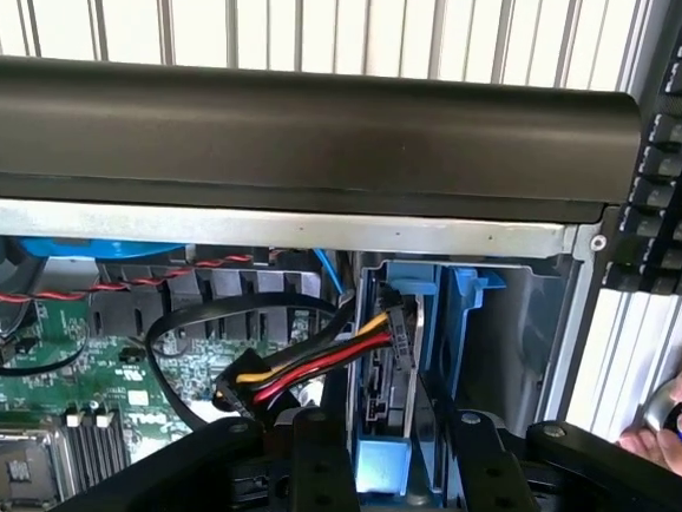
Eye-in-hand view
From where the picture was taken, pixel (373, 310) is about 6.6 inches away.
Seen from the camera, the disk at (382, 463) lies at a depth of 7.3 inches.
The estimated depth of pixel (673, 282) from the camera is 11.5 inches.
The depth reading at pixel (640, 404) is 14.6 inches.
